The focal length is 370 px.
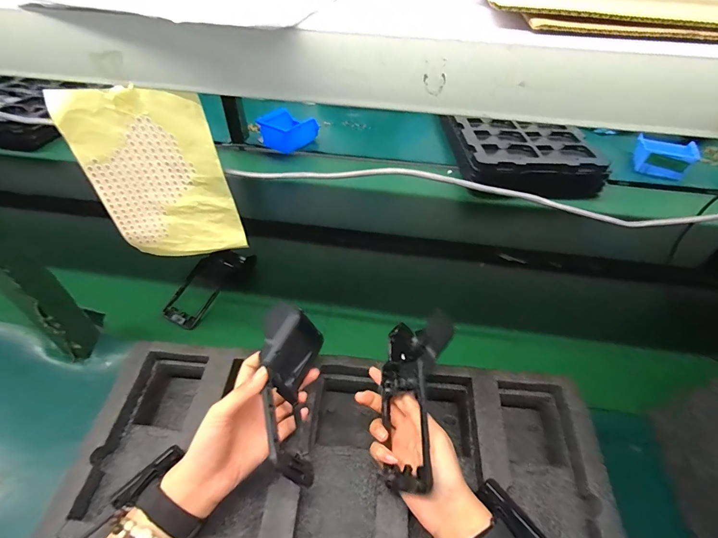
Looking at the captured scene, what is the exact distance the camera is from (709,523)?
41.9 centimetres

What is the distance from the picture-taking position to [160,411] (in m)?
0.520

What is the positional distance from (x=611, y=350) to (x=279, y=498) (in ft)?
1.795

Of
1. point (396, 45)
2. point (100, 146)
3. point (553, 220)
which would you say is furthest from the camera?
point (553, 220)

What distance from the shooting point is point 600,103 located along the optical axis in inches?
10.01

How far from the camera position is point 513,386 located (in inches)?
19.42

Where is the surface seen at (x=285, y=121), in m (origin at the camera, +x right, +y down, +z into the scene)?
(-0.208, -0.417, 1.056)

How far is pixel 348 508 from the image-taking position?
1.349 feet

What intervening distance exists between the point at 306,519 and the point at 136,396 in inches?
10.32

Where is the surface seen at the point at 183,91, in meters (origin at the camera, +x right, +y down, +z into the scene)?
(-0.138, -0.139, 0.293)

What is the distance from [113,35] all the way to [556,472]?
597 mm

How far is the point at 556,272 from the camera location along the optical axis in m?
0.750

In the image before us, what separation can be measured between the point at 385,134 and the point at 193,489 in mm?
1094

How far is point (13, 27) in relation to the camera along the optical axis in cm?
28.1

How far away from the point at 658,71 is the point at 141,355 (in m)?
0.600

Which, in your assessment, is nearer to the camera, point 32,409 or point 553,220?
point 32,409

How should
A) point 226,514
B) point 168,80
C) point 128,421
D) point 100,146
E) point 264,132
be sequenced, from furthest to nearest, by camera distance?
point 264,132, point 128,421, point 226,514, point 100,146, point 168,80

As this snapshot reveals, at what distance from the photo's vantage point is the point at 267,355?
39.5 cm

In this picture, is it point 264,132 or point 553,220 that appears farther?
point 264,132

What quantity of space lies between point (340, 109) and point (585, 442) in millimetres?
1090

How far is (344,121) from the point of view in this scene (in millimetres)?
1175

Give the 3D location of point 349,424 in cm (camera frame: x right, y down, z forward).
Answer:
(-1.4, 21.8, 52.4)

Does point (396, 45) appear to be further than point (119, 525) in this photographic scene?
No
